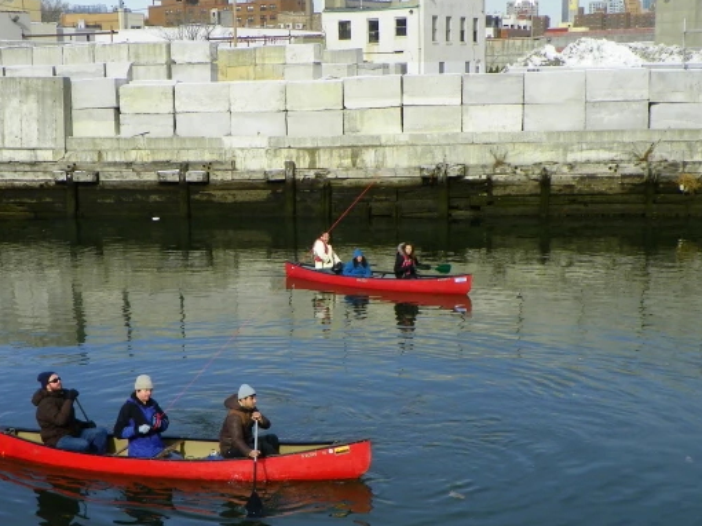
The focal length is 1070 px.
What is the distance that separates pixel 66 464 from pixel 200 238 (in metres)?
26.9

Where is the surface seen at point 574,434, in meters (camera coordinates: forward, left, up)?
(18.85, -3.92, -3.01)

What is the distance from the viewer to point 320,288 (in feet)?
108

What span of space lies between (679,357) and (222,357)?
33.6 ft

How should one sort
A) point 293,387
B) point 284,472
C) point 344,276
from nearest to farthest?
point 284,472
point 293,387
point 344,276

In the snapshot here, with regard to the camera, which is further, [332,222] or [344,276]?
[332,222]

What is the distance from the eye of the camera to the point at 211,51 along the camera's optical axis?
57264 mm

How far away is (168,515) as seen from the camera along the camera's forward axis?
1579cm

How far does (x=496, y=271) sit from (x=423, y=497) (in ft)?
66.2

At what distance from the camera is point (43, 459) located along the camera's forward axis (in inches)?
688

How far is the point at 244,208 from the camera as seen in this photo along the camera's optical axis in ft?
156

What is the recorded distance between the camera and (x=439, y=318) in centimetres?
2862

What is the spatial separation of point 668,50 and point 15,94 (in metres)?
48.4

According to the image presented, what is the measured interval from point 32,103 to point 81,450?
111 feet

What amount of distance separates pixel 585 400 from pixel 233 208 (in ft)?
94.7

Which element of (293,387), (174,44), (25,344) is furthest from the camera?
(174,44)

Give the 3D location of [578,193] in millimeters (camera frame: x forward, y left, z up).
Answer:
(45145, -9484, 2887)

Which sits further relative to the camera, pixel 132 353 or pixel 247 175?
pixel 247 175

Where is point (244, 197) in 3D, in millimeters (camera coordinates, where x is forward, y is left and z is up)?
(47268, 4737, 2902)

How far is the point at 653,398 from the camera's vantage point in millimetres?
20900

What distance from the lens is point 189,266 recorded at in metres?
37.6

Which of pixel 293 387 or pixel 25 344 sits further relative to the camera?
pixel 25 344

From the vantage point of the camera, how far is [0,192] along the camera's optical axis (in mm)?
48330
